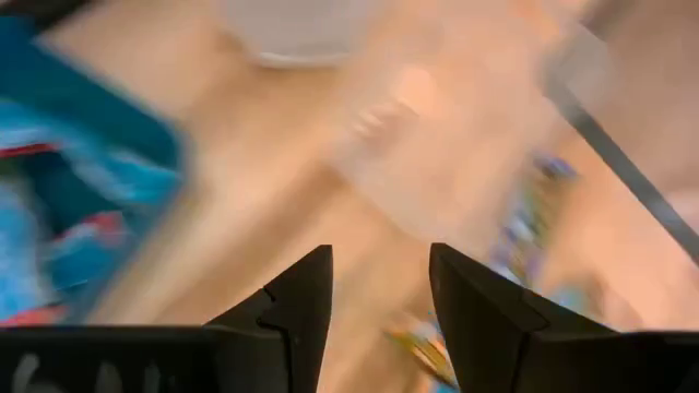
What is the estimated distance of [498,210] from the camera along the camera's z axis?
0.319 meters

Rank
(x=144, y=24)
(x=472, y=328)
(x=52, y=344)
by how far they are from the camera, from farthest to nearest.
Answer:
(x=144, y=24), (x=472, y=328), (x=52, y=344)

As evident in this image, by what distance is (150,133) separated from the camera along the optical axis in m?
0.229

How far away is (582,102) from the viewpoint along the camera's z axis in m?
0.364

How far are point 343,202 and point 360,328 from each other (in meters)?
0.098

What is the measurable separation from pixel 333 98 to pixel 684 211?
0.396 meters

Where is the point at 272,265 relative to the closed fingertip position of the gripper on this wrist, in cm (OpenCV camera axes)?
(-6.9, 3.0, 15.3)

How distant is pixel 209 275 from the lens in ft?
0.823

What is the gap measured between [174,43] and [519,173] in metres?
0.314

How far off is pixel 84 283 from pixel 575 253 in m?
0.402

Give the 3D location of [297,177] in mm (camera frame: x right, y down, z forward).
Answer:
(-43, -18, 277)

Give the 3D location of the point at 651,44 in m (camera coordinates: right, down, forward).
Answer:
(0.345, -0.180, 0.403)

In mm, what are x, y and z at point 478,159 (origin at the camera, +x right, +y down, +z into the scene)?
(115, -37, 321)

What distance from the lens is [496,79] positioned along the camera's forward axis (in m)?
0.339

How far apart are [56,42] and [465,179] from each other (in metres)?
0.332

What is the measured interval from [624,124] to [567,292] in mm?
200

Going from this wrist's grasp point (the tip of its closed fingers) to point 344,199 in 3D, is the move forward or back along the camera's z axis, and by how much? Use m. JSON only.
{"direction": "forward", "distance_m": 0.174}

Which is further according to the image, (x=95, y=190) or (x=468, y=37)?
(x=468, y=37)

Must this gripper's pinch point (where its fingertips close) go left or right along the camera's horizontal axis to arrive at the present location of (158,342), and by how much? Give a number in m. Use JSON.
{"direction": "left", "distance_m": 0.029}

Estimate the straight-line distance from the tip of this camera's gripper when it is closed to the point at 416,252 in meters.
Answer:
0.190

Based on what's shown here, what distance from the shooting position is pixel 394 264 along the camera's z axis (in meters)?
0.287

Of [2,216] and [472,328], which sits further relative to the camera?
[2,216]

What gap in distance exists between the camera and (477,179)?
0.318 meters

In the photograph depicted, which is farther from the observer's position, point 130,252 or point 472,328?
point 130,252

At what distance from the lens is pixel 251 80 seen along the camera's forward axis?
28.0 cm

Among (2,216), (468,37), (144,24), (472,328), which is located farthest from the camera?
(468,37)

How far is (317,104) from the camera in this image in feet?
0.952
